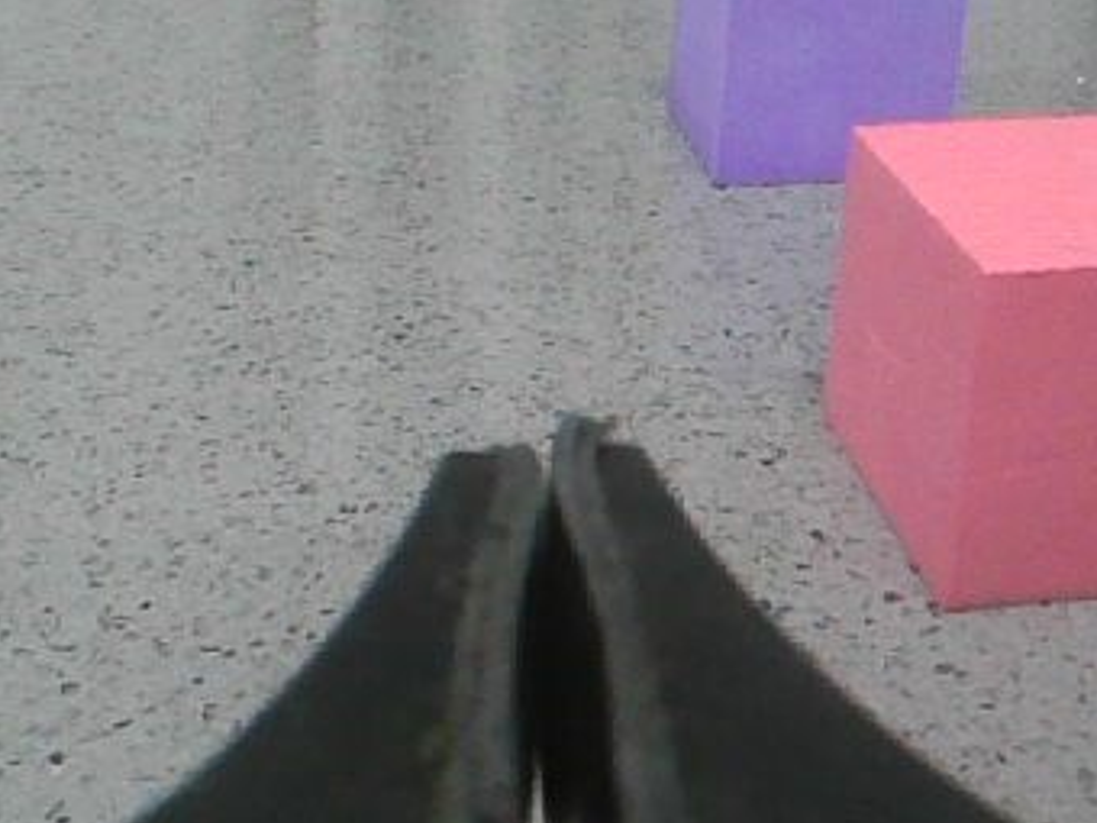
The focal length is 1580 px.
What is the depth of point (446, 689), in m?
0.082
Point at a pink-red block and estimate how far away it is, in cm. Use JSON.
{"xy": [1092, 337], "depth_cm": 23.0}
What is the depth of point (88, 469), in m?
0.279
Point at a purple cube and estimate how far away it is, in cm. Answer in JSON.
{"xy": [817, 27], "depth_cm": 38.5}
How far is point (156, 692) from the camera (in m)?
0.228
